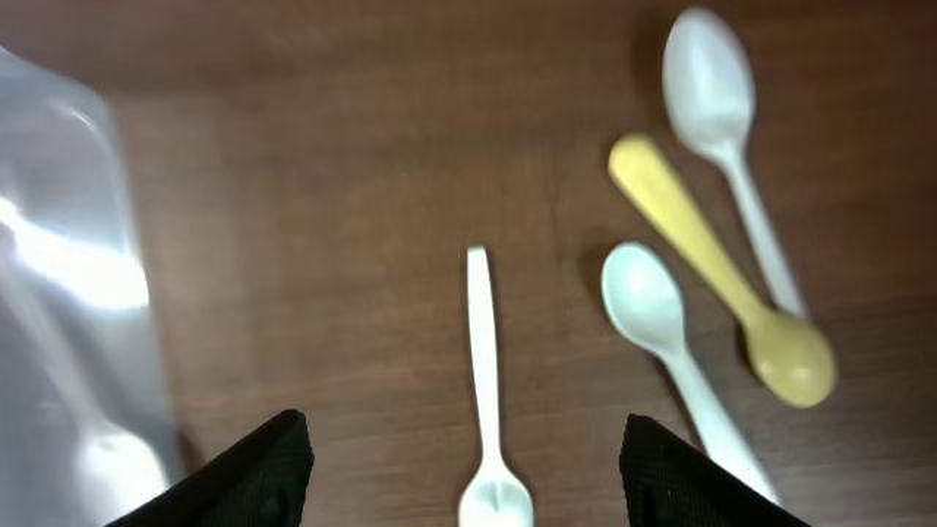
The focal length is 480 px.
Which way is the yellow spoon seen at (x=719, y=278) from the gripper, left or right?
right
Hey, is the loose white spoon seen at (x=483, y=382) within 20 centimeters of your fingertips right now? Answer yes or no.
yes
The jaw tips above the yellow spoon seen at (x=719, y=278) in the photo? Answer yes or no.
no
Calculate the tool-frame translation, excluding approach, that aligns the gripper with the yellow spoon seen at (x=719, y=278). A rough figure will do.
right 5 inches, down 1 inch
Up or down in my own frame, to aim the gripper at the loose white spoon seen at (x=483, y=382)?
down
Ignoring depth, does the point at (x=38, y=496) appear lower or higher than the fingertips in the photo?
lower
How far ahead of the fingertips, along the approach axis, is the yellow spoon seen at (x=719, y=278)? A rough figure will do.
approximately 5 inches
